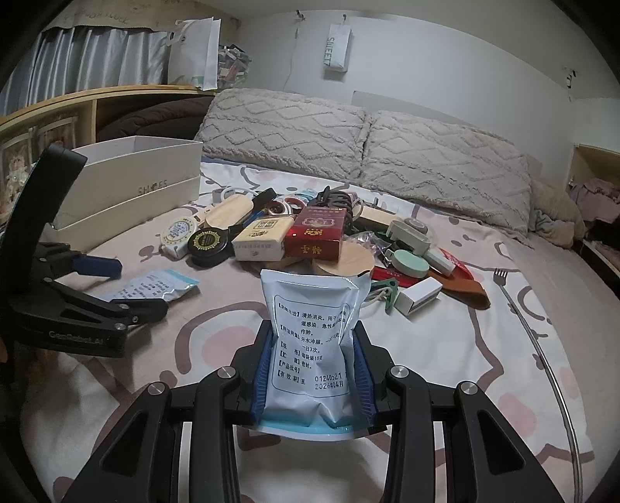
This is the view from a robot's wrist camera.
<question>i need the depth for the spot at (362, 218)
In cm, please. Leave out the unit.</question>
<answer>35.2</answer>
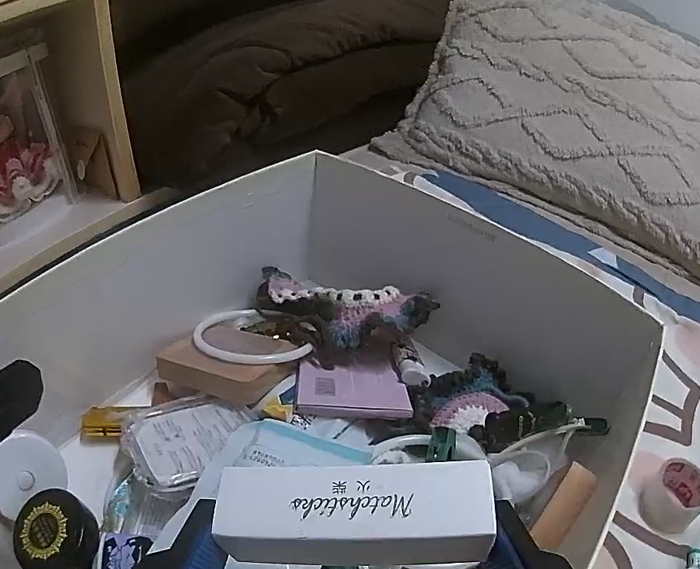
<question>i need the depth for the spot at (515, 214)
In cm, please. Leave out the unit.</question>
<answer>50.9</answer>
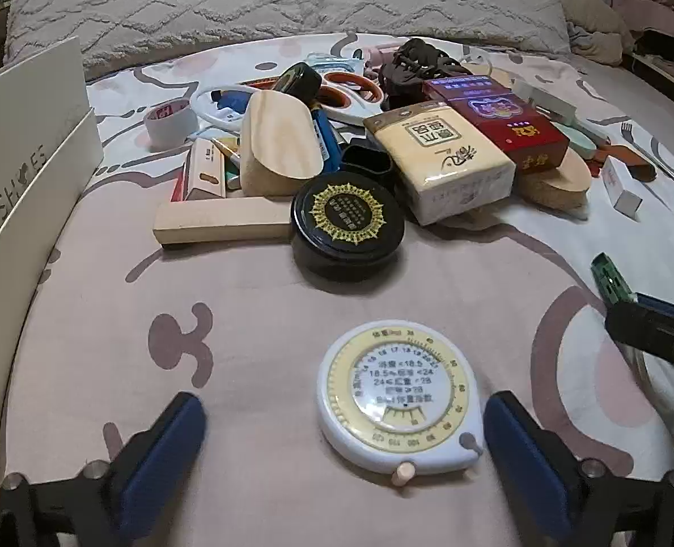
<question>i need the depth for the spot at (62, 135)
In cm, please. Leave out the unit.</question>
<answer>17.5</answer>
